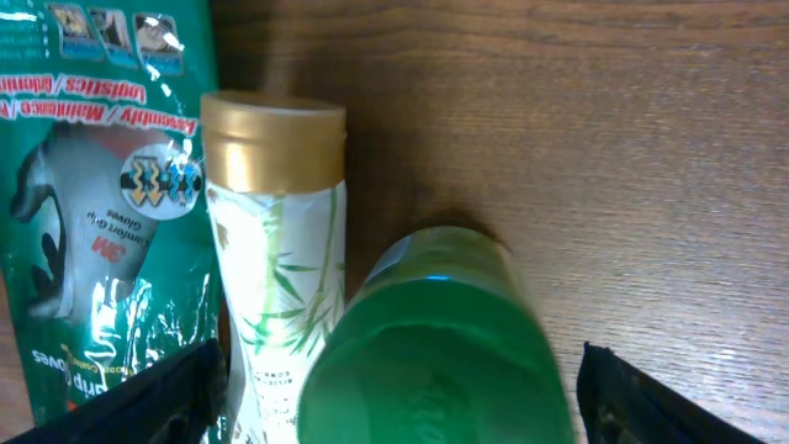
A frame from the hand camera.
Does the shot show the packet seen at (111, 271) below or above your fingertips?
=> above
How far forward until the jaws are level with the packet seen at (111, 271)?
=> 2.8 inches
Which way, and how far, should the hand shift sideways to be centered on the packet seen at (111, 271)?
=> left 4.7 inches
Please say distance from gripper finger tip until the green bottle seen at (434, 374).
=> 0.5 inches
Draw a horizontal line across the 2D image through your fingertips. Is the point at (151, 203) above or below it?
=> above
